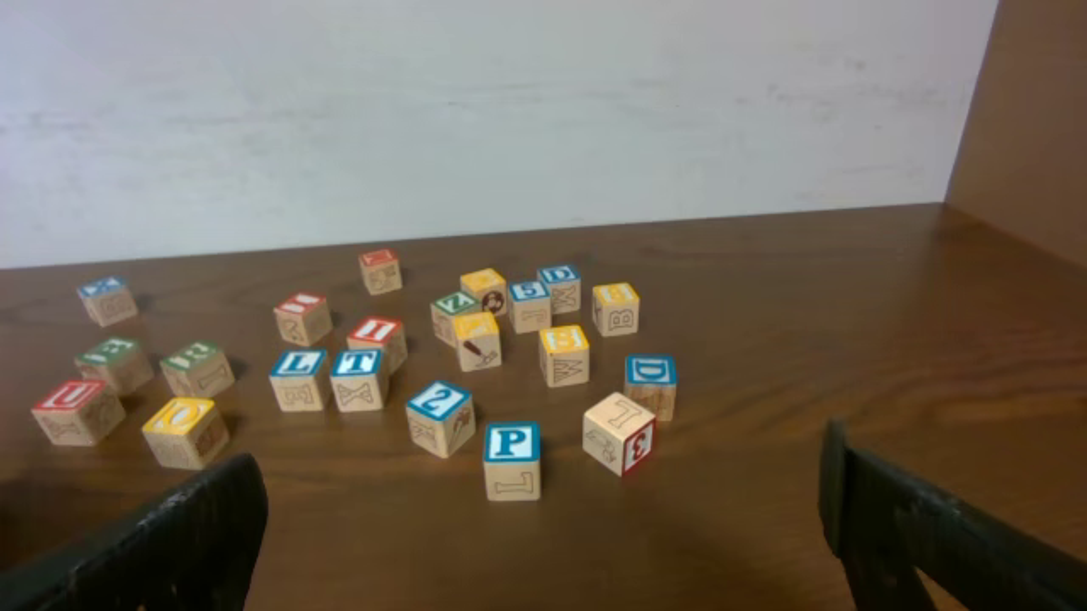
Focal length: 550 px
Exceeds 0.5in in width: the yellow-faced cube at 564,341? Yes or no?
yes
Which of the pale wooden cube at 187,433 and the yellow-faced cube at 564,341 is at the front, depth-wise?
Going with the pale wooden cube.
